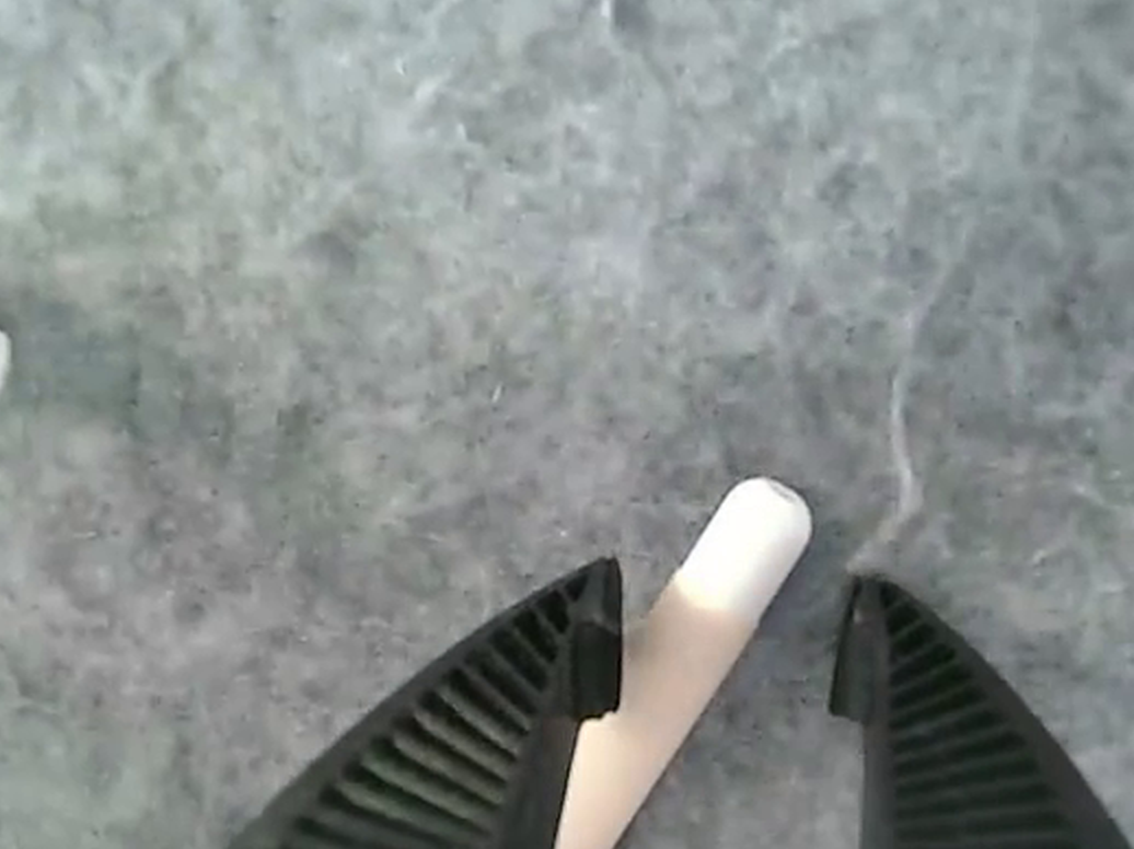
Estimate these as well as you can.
Camera-to-white cap @ (x=754, y=541) range in inches? Number only. Answer: 5
